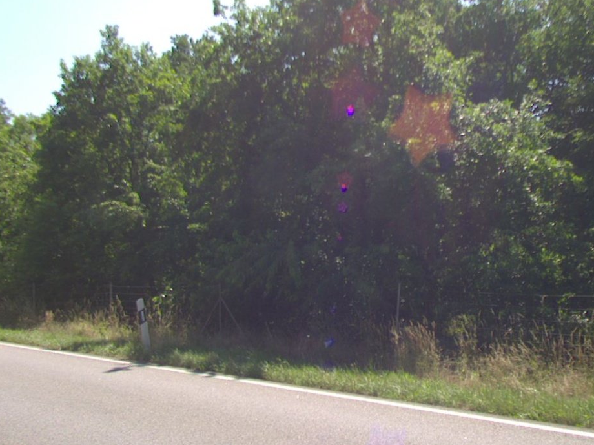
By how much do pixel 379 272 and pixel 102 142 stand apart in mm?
15578

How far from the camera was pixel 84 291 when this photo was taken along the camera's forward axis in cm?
2373

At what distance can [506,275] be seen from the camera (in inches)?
506

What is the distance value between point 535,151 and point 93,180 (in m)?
16.8

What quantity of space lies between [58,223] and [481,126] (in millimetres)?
15817

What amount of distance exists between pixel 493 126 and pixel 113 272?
14.7 m

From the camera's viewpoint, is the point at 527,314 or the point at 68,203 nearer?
the point at 527,314

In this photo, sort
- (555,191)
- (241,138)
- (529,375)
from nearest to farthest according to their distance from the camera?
(529,375)
(555,191)
(241,138)

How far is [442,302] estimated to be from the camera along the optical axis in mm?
13472

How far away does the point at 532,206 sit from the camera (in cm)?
1362

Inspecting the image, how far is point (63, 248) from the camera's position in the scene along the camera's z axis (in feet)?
77.6

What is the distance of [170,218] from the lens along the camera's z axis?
22.0 metres

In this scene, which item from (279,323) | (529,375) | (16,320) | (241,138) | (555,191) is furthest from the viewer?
(241,138)

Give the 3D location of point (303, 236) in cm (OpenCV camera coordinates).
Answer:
(15, 30, 1419)

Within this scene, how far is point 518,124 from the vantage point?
14629mm

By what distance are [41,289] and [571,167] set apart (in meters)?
18.2

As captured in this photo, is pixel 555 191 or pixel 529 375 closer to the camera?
pixel 529 375

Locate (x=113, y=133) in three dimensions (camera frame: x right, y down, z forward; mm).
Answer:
(-6804, -3222, 24683)

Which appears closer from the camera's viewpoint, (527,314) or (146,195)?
(527,314)

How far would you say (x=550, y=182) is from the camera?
14.4m

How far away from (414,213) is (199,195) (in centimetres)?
1109

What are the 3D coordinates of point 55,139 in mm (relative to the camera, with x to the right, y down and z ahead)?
(-8958, -2971, 24721)

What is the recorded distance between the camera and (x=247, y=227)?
57.2ft
